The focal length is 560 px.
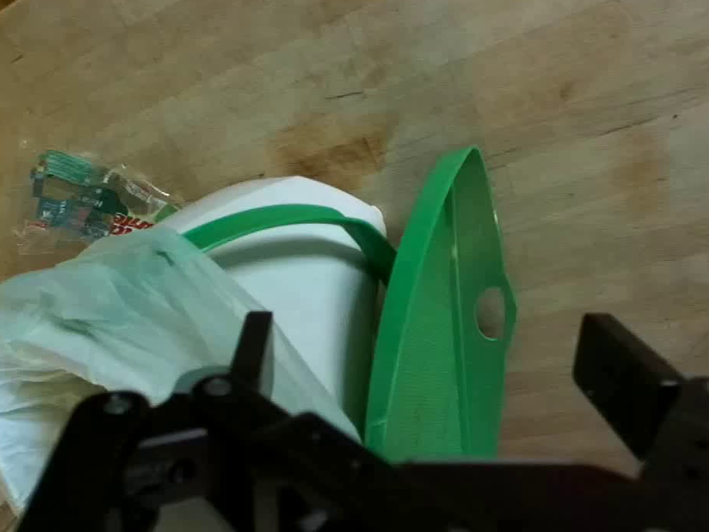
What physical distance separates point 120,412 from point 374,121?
0.279 m

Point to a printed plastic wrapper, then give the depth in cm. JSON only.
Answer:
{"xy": [85, 195], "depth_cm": 40.7}

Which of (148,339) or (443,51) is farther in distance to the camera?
(443,51)

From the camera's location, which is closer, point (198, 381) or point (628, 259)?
point (198, 381)

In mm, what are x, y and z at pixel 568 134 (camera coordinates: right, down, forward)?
(122, -75, 333)

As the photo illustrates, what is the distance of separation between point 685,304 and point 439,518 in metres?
0.365

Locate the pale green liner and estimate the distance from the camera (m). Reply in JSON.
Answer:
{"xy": [119, 298], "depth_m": 0.193}

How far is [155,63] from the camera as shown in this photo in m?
0.355

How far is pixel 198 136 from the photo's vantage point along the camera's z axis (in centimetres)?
37.8

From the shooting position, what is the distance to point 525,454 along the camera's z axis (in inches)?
18.99

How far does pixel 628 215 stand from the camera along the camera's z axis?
13.90 inches

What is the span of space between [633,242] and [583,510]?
1.020 ft

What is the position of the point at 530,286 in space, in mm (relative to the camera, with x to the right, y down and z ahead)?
(119, 14, 393)

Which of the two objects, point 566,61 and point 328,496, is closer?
point 328,496

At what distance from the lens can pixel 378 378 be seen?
0.205 m

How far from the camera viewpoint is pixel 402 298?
0.216 m

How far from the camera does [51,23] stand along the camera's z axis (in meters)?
0.353

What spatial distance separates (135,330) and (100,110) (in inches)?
9.97

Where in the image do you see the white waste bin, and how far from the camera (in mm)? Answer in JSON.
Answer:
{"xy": [316, 291], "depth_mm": 270}

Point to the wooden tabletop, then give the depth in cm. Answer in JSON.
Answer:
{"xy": [590, 121], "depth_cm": 32.7}

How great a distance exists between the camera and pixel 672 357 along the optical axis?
402 millimetres
